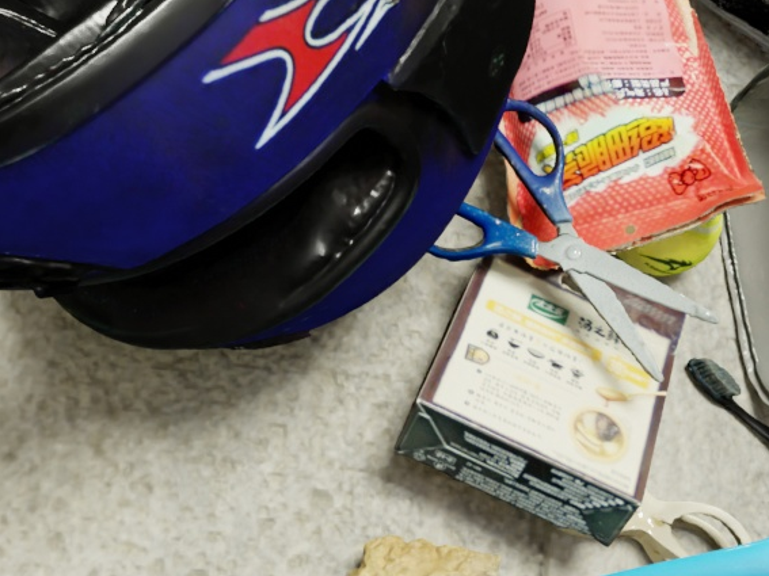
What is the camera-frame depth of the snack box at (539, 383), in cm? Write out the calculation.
Edges: (435, 351), (657, 438)
True span parallel to the image plane: about 11.7 cm
Span in pixels = sqrt((657 - 435)^2 + (438 - 351)^2) = 238 px
Focal length: about 1240 px
Depth = focal length * true span / span in pixels = 1240 * 11.7 / 238 = 61.0 cm
